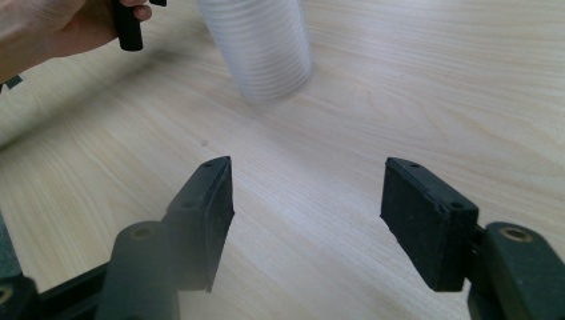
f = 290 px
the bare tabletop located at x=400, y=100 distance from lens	20.4 cm
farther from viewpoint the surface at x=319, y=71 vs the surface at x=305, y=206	the surface at x=319, y=71
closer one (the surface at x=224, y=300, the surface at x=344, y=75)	the surface at x=224, y=300
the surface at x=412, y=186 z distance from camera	8.5 cm
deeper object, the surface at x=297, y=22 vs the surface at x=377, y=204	the surface at x=297, y=22
